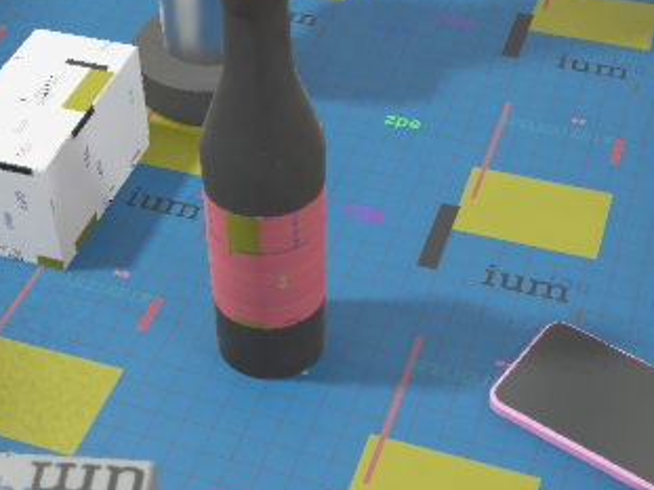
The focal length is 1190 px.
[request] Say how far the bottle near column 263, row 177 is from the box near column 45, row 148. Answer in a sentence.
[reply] From the bottle near column 263, row 177 to the box near column 45, row 148 it is 176 mm.
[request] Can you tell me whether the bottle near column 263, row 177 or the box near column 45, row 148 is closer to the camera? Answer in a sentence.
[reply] Between the box near column 45, row 148 and the bottle near column 263, row 177, the nearer to the camera turns out to be the bottle.
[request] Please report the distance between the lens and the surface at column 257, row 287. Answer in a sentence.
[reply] The surface at column 257, row 287 sits 586 mm from the camera.
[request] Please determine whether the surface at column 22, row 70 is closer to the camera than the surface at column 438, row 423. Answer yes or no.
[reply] no
